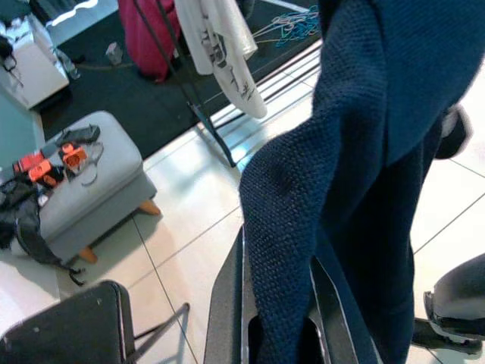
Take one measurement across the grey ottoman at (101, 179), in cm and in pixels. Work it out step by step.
Physical size ≈ 39.4 cm
Endpoints: (41, 224), (138, 152)
Apparent size = √((138 - 41)² + (224 - 152)²) = 121 px
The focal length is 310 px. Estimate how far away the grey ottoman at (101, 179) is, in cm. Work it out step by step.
Depth = focal length · physical size / apparent size = 310 · 39.4 / 121 = 100.9 cm
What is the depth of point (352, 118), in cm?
6.9
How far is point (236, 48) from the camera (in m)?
1.048
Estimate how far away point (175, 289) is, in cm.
109.9
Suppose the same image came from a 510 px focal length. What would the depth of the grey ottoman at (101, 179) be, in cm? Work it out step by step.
Depth = focal length · physical size / apparent size = 510 · 39.4 / 121 = 166.1 cm
